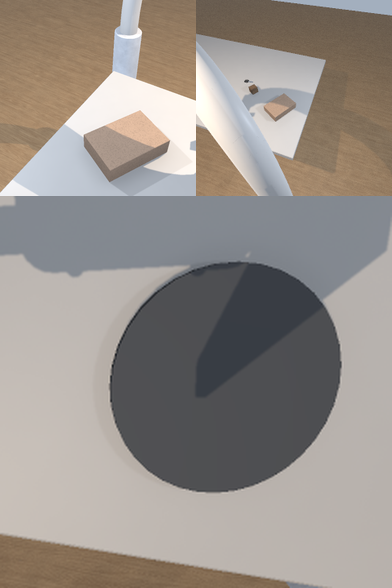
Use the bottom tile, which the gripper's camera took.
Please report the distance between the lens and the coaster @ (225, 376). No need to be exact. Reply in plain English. The z-distance from the camera to the coaster @ (225, 376) is 8 in.
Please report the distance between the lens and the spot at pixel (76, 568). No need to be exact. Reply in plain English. From where the picture was taken, the spot at pixel (76, 568) is about 36 in away.
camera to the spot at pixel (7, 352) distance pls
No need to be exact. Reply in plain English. The spot at pixel (7, 352) appears at a camera distance of 7 in.
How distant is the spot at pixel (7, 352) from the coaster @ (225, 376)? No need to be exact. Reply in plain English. In the real scene, the coaster @ (225, 376) and the spot at pixel (7, 352) are separated by 3 in, point to point.
